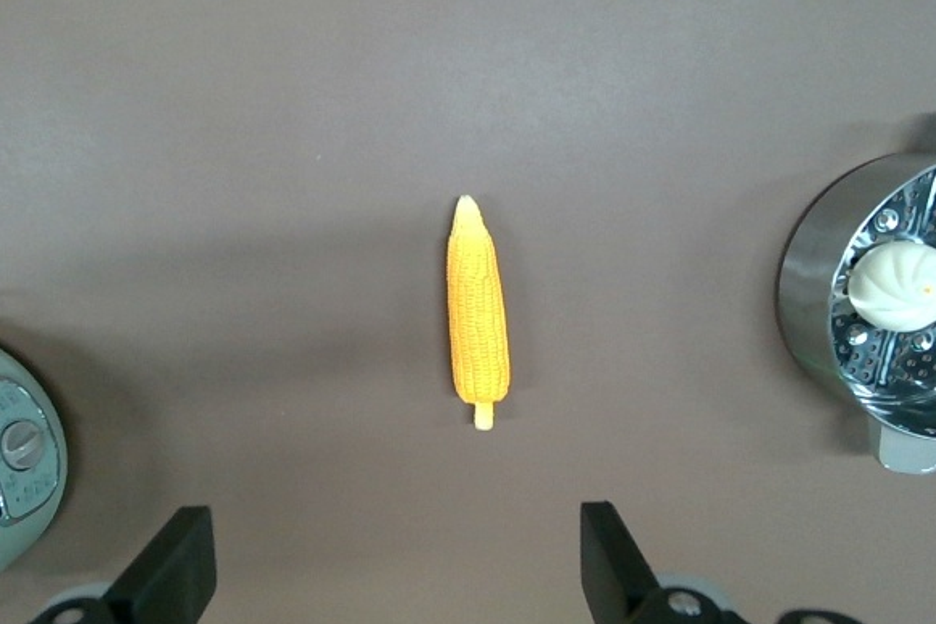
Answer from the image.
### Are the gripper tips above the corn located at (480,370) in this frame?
No

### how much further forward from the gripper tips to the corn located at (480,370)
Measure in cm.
37.5 centimetres

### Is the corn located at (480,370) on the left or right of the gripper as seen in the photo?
Right

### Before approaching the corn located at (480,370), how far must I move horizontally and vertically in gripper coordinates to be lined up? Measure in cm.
Right by 4.9 centimetres, down by 5.8 centimetres

